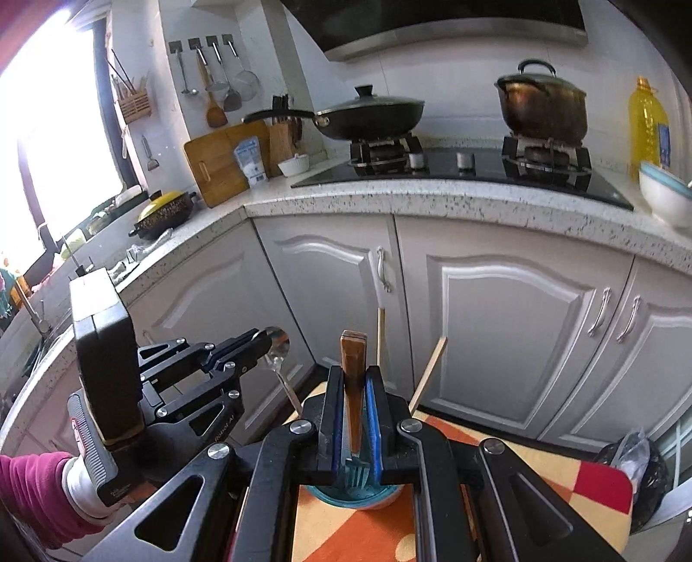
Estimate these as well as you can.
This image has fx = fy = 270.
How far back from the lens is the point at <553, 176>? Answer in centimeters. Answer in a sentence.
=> It's about 34.8 centimeters away.
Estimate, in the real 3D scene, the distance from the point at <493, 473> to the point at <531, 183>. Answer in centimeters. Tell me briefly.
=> Close to 44.6 centimeters.
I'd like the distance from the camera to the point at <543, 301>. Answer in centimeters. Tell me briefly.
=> 37.8 centimeters.
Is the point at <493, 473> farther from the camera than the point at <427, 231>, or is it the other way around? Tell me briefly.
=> Probably the point at <427, 231>.
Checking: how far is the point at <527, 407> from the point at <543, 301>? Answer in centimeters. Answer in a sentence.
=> They're about 34.6 centimeters apart.
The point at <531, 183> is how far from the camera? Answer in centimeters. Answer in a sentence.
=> I'd estimate 32.4 centimeters.
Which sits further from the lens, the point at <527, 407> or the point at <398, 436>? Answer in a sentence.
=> The point at <527, 407> sits farther back.
